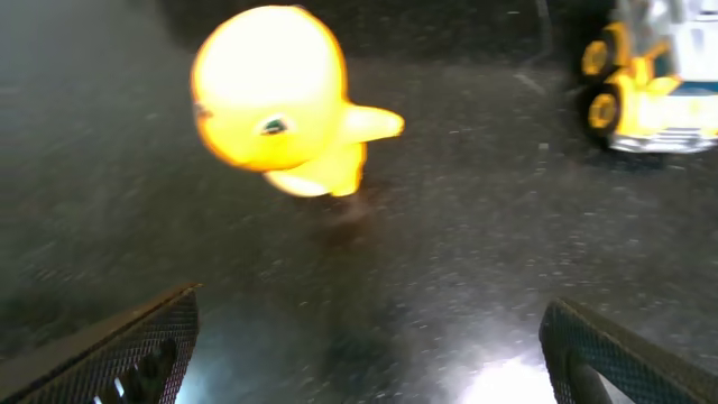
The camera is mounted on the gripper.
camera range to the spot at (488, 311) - 22.9cm
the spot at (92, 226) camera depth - 27.3cm
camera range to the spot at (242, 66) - 13.6cm
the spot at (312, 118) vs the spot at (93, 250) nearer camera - the spot at (312, 118)
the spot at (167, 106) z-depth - 29.9cm
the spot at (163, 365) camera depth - 8.6cm
